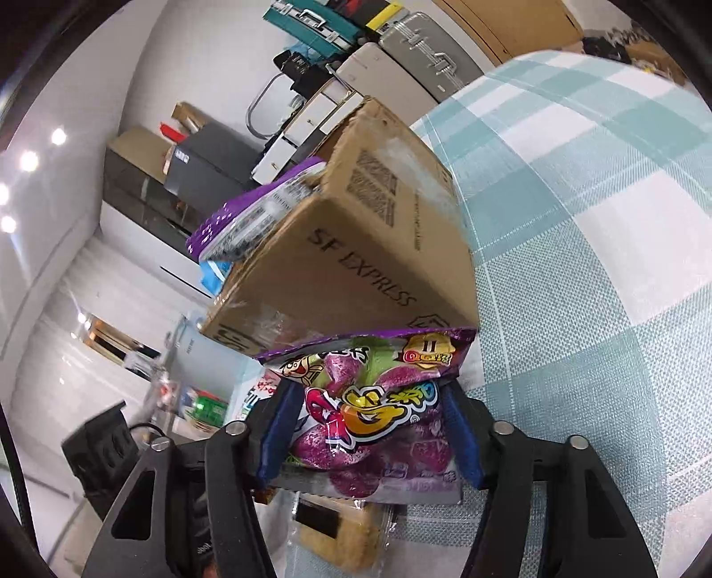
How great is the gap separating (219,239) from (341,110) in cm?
189.3

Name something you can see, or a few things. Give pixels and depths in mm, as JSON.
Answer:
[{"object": "purple candy bag", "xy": [378, 400], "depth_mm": 91}]

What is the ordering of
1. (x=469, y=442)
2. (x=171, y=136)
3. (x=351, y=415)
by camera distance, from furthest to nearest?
(x=171, y=136) > (x=351, y=415) > (x=469, y=442)

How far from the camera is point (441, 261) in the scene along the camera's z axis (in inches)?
5.02

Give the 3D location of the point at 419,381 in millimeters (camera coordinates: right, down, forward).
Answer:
(18, 26, 94)

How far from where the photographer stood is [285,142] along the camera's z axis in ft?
5.53

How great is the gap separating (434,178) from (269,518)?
12.62 inches

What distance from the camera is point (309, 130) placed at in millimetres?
1612

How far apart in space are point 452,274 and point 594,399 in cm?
9.2

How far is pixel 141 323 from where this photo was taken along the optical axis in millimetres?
2740

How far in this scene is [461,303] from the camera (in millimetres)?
131

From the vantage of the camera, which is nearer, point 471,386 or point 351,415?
point 351,415

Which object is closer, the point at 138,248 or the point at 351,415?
the point at 351,415

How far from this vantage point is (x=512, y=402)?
0.362ft

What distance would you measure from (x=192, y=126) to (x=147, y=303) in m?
2.44

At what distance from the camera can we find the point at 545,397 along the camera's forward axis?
0.325 ft

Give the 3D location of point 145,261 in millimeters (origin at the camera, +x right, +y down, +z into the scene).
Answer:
(-3122, -648, 2821)

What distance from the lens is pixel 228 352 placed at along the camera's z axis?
691mm
